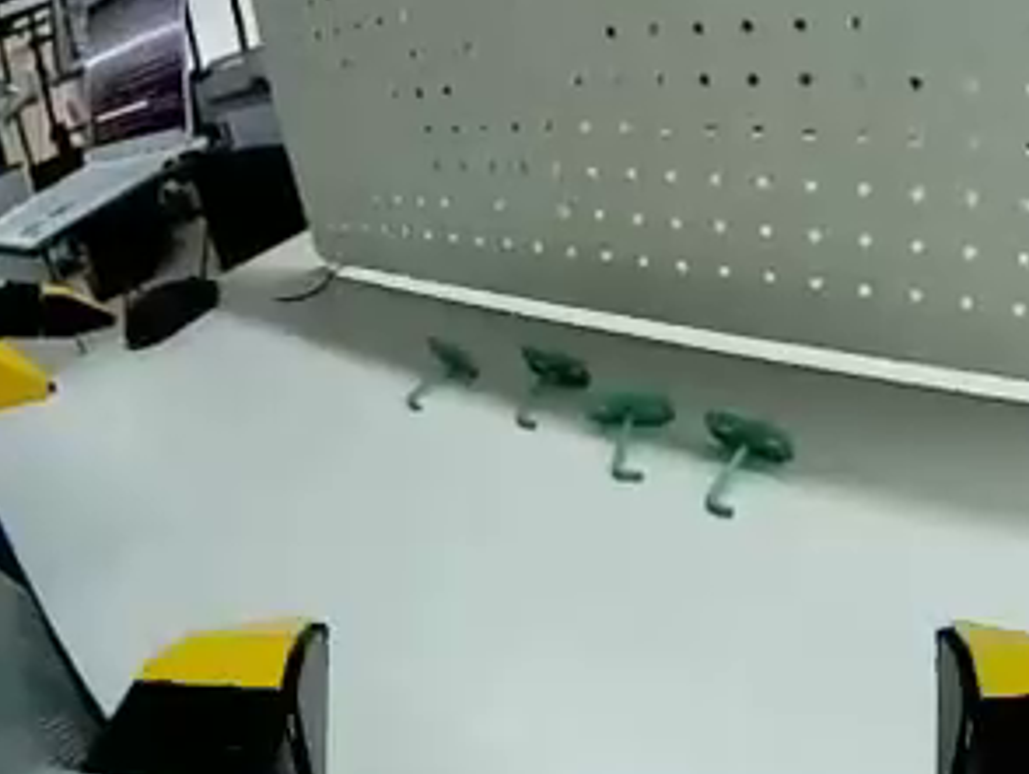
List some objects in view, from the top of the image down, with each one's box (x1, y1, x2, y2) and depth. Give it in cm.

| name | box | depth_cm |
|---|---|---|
| green plastic hook | [514, 347, 592, 431] | 40.8 |
| green plastic hook | [592, 392, 676, 483] | 36.5 |
| green plastic hook | [704, 410, 794, 518] | 32.7 |

